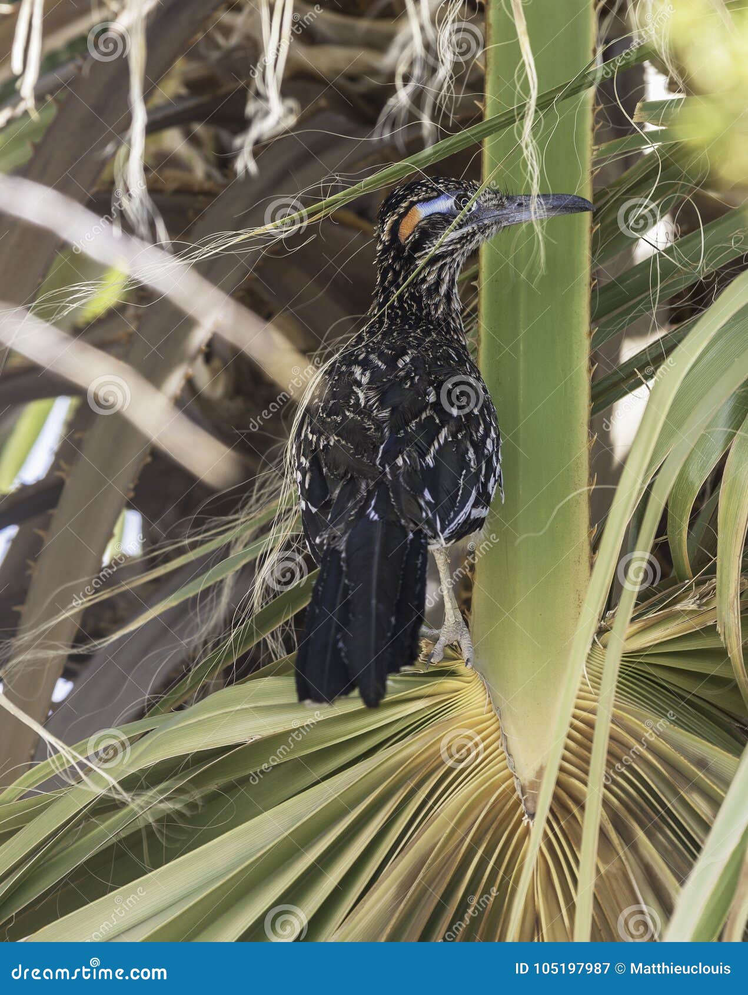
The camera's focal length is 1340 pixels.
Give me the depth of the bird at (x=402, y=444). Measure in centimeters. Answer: 64 centimeters
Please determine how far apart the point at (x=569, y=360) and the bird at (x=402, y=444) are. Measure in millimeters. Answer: 98 millimeters
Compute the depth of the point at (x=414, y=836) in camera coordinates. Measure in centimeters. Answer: 55 centimeters
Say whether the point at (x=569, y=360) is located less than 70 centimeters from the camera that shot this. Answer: Yes
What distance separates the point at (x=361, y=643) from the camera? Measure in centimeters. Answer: 54 centimeters
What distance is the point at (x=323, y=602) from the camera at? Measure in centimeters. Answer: 56 centimeters
